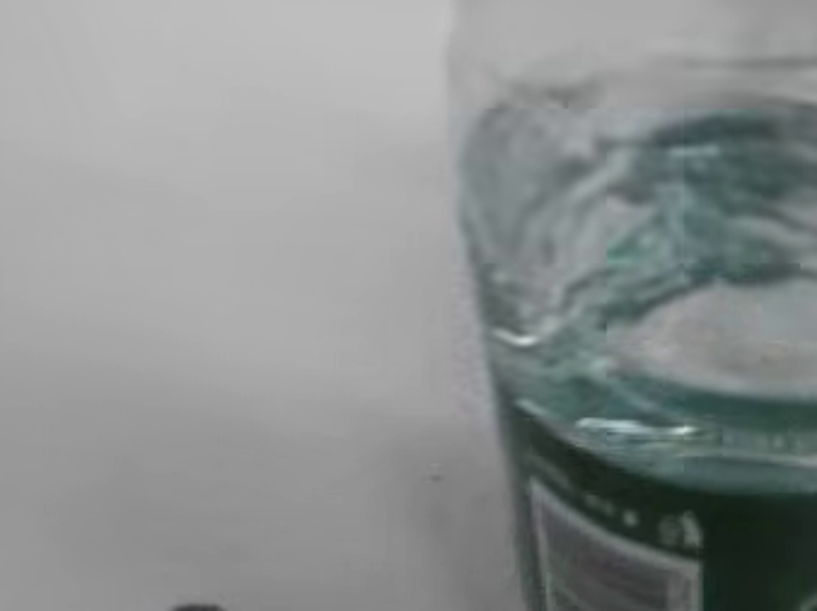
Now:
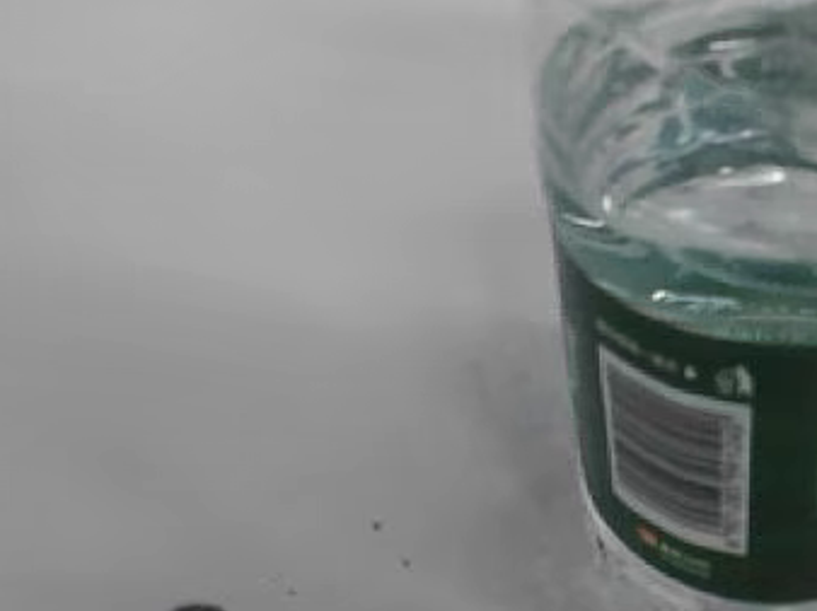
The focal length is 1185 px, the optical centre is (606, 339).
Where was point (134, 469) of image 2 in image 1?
[48, 581]
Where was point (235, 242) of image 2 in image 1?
[194, 337]
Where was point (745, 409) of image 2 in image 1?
[694, 564]
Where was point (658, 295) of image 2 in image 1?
[594, 426]
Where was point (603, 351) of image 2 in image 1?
[534, 485]
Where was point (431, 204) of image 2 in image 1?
[405, 306]
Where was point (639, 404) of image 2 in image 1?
[574, 549]
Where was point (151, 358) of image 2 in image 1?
[86, 458]
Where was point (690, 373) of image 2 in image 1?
[629, 518]
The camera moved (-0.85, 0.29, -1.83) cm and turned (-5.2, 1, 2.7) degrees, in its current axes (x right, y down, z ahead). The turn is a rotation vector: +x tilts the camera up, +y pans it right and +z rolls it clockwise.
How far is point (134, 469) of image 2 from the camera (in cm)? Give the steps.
Same point in image 1: (48, 581)
Lens distortion: small
Corrected for the turn = (48, 581) rotated by (5.2, -1, -2.7) degrees = (41, 498)
Shift in x = 41 − 134 = -93 px
Pixels from centre = 41 − 606 = -565 px
Depth = (focal length × move right − pixels from centre × move ahead) ÷ shift = (1185 × (-0.85) − (-565) × (-1.83)) ÷ (-93) = (-1007.25 − 1033.95) ÷ (-93) = -2041.2 ÷ (-93) = 21.9 cm
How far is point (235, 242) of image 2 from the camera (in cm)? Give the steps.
Same point in image 1: (194, 337)
Lens distortion: small
Corrected for the turn = (194, 337) rotated by (5.2, -1, -2.7) degrees = (167, 249)
Shift in x = 167 − 235 = -68 px
Pixels from centre = 167 − 606 = -439 px
Depth = (focal length × move right − pixels from centre × move ahead) ÷ shift = (1185 × (-0.85) − (-439) × (-1.83)) ÷ (-68) = (-1007.25 − 803.37) ÷ (-68) = -1810.62 ÷ (-68) = 26.6 cm
